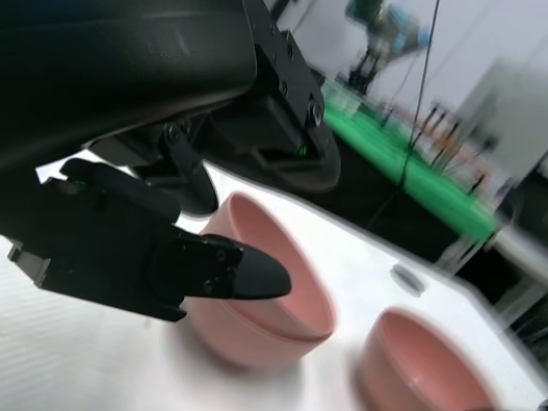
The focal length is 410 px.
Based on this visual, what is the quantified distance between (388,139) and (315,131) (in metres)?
1.123

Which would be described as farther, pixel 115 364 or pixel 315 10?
pixel 315 10

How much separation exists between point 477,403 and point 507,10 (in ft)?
7.674

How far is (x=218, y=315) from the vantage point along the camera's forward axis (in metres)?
0.253

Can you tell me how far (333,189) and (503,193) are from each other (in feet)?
2.961

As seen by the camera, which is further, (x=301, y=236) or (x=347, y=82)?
(x=347, y=82)

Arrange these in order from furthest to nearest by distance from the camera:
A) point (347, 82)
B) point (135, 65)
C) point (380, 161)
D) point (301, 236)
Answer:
point (347, 82)
point (380, 161)
point (301, 236)
point (135, 65)

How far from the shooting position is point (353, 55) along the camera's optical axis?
208.0 centimetres

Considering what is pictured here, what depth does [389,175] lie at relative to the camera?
101.5cm

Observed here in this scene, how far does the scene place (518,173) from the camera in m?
1.492

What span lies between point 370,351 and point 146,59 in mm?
327

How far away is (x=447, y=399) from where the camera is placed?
361mm

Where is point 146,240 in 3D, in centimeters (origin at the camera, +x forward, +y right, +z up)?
(10.3, -3.2, -0.9)

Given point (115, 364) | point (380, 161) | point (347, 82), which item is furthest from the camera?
point (347, 82)

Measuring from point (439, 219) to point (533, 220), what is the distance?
67.6 cm

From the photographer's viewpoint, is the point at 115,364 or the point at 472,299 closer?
the point at 115,364

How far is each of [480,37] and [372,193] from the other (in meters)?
1.629

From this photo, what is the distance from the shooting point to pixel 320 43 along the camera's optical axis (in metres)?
2.057

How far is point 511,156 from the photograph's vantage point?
1.532 m

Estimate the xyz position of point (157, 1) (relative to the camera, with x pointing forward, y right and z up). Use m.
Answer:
(0.066, -0.019, 0.034)

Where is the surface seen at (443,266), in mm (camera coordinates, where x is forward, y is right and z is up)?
(1163, 473, -171)

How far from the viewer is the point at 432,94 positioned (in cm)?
223.8

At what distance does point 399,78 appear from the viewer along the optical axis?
2.120 meters
